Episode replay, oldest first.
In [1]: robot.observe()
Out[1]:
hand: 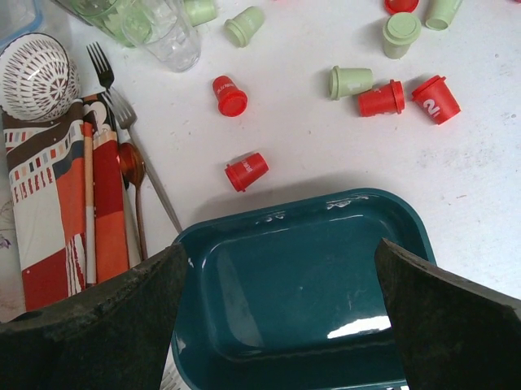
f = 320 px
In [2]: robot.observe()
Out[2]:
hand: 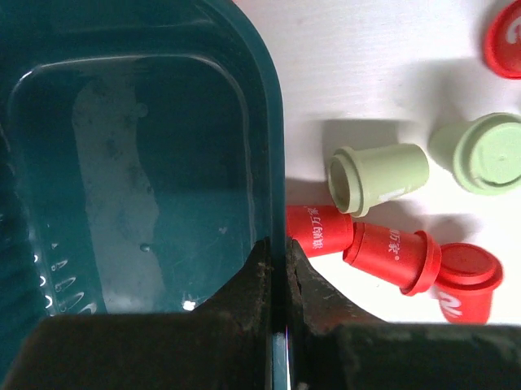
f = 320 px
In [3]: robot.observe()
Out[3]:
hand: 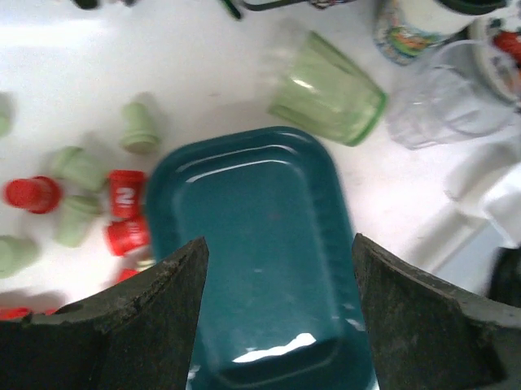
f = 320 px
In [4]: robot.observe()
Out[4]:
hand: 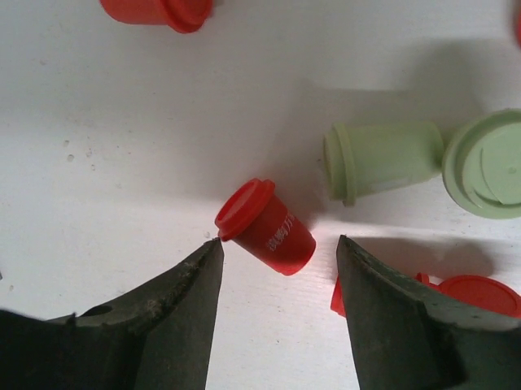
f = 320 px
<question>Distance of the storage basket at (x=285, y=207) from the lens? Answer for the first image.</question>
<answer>12 inches.</answer>
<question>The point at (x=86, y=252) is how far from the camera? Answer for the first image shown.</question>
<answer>15 inches.</answer>
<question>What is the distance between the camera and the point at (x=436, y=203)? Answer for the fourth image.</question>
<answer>6 inches.</answer>
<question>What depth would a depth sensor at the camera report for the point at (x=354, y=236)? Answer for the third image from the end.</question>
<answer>7 inches.</answer>
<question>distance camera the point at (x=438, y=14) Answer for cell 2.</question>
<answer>6 inches.</answer>
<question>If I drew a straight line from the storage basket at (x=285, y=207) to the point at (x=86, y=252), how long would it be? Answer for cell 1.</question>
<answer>10 inches.</answer>
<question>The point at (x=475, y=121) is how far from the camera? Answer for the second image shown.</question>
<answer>5 inches.</answer>
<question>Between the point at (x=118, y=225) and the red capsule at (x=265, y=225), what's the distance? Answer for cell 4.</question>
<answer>4 inches.</answer>
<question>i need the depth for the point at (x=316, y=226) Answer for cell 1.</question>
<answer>14 inches.</answer>
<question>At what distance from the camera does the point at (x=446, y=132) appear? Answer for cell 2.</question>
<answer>6 inches.</answer>
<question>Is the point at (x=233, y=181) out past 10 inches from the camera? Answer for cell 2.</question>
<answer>Nope.</answer>
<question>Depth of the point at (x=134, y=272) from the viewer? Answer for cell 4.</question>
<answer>8 inches.</answer>
